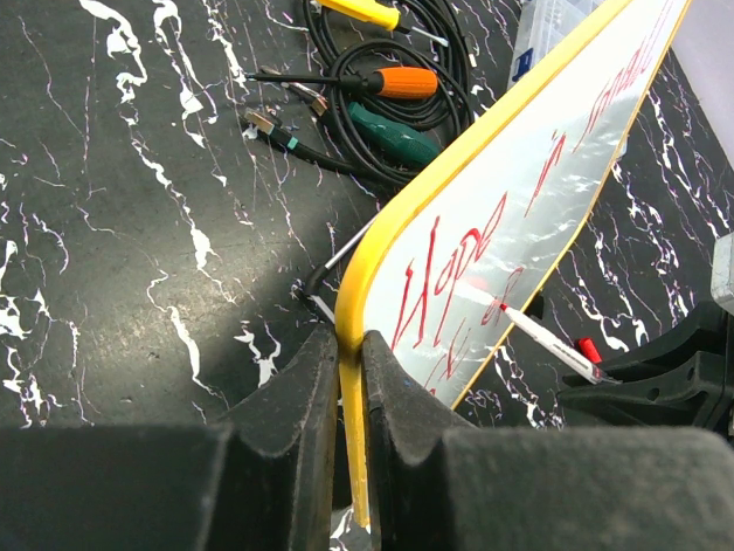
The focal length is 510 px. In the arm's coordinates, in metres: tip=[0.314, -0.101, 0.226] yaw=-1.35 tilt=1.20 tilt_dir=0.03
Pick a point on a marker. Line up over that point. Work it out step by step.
Marker: at (601, 378)
Going straight down, the gripper lands at: (207, 381)
Error right in the picture ~ 0.230 m
Error up in the picture ~ 0.003 m
Picture right, in the arm's axes = (cos(yaw), sin(yaw)) = (cos(-1.35), sin(-1.35)) = (0.219, -0.976)
Picture up, in the arm's axes = (-sin(yaw), cos(yaw)) = (0.976, 0.219)
Move = error right * picture right + error up * picture up = 0.230 * (0.219, -0.976) + 0.003 * (0.976, 0.219) = (0.053, -0.224) m
New position = tip + move = (0.314, -0.101) + (0.053, -0.224) = (0.367, -0.325) m
Distance to move = sqrt(0.053**2 + (-0.224)**2) = 0.230 m
Lined up to begin with (within 0.02 m)? 0.230 >= 0.02, so no
